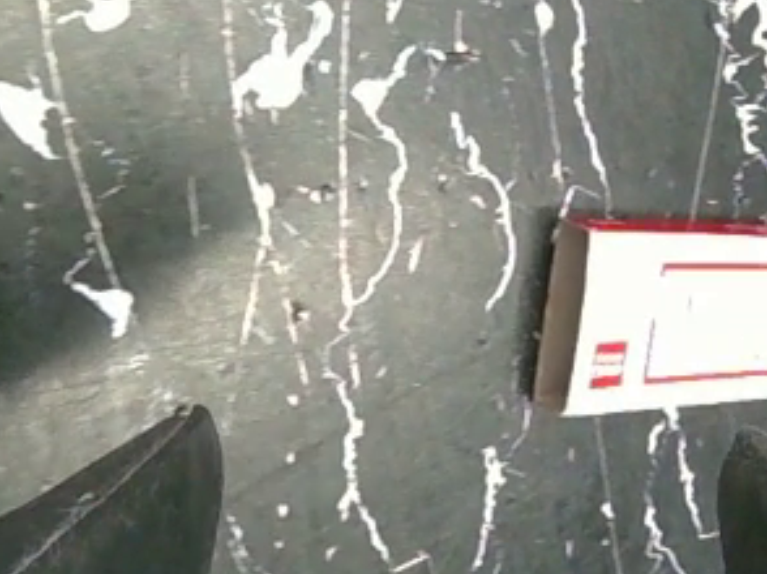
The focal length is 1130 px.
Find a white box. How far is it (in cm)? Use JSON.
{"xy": [679, 303], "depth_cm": 24.0}
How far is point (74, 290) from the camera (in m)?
0.182
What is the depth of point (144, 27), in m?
0.178
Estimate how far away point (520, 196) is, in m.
0.225
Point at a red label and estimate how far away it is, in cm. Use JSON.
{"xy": [609, 358], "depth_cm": 23.3}
